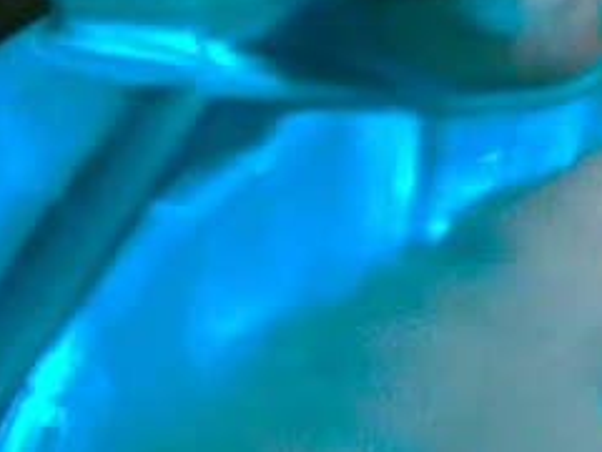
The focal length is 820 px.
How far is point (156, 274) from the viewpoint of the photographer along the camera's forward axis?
0.07 metres

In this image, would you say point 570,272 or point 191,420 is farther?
point 570,272

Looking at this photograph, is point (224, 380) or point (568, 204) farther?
point (568, 204)

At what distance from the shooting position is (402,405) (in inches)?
3.84

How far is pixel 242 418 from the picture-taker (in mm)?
83

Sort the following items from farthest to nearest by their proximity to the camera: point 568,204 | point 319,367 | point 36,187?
point 568,204 > point 319,367 > point 36,187

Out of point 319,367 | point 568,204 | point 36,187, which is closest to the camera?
point 36,187

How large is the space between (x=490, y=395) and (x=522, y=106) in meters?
0.04

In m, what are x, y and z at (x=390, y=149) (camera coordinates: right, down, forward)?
(0.009, -0.008, 0.085)

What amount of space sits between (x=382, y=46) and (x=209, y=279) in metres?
0.03

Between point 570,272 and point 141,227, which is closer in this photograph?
point 141,227

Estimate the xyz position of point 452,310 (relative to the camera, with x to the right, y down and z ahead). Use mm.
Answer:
(18, 10, 100)

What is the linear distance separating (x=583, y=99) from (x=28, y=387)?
2.94 inches

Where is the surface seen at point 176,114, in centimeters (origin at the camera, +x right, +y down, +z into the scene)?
(-1.1, -1.0, 7.0)

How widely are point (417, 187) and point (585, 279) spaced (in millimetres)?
46

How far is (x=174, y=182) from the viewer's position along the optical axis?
7.2 cm

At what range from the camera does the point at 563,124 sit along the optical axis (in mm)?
103

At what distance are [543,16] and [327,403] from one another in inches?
1.93

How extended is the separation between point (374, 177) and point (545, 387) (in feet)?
0.18

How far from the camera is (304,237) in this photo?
0.269 ft

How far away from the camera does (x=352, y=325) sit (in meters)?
0.09

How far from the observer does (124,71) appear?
67mm

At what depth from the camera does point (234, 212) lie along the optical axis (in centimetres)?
7.7
